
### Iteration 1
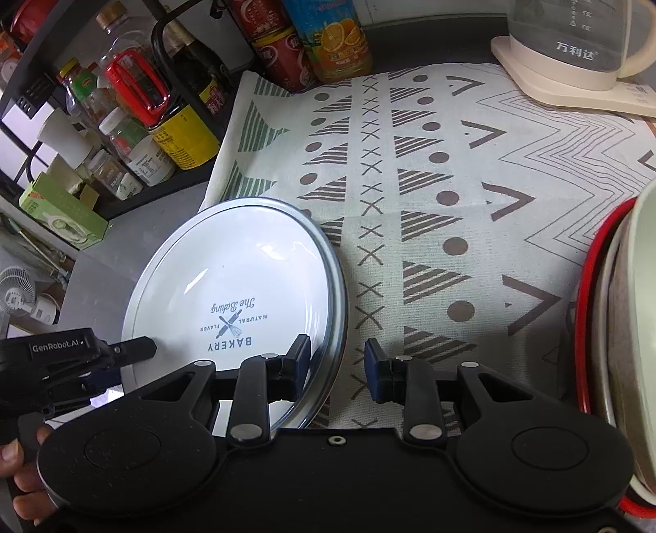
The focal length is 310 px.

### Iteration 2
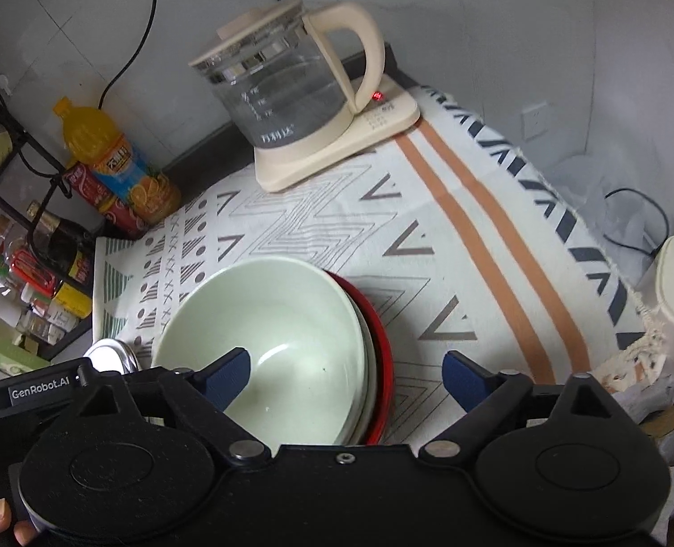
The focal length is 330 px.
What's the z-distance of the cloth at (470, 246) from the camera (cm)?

About 26.3 cm

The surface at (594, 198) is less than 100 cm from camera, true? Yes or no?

Yes

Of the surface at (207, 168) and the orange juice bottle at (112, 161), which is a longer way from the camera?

The surface at (207, 168)

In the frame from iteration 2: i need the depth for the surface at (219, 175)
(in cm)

About 48.1 cm

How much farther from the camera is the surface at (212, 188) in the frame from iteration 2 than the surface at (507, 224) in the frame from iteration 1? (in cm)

27.6 cm

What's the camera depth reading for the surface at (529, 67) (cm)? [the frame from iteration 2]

About 52.1 cm

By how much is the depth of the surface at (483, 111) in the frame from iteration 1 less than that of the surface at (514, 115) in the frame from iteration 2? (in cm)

37.0 cm

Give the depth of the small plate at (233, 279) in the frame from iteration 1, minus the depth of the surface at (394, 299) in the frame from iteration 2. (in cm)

-4.5 cm

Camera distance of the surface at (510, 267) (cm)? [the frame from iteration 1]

About 18.1 cm

